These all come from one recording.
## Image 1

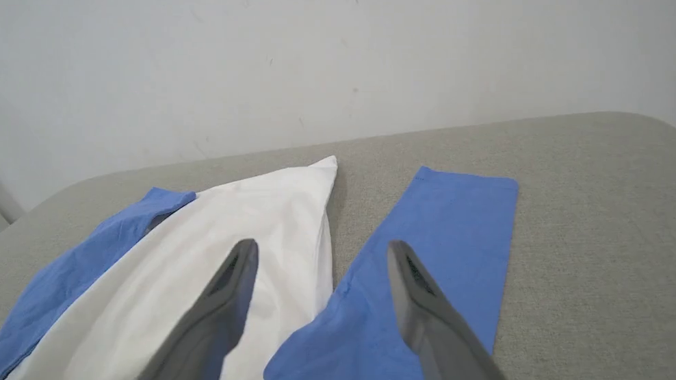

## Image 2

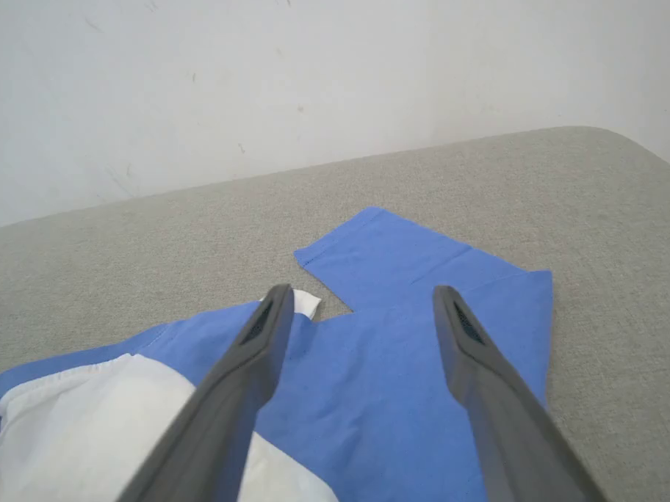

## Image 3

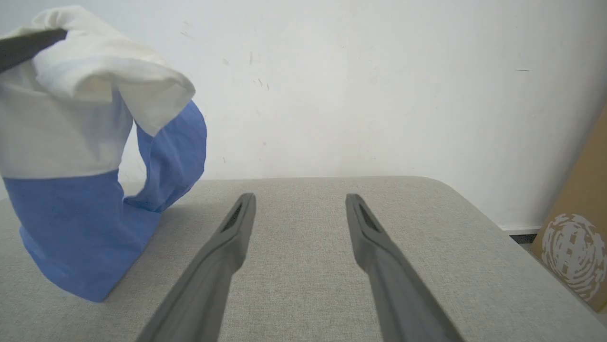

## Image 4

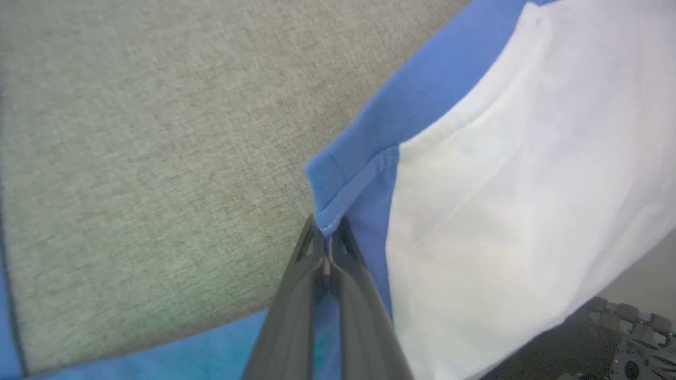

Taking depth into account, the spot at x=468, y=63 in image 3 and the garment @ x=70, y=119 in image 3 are 740 millimeters apart.
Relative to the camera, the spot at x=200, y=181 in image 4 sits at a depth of 95 millimeters.
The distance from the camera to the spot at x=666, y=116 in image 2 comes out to 573 millimeters.
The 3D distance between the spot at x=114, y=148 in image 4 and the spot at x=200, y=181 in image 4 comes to 33 millimeters.
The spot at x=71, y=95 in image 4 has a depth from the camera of 94 millimeters.
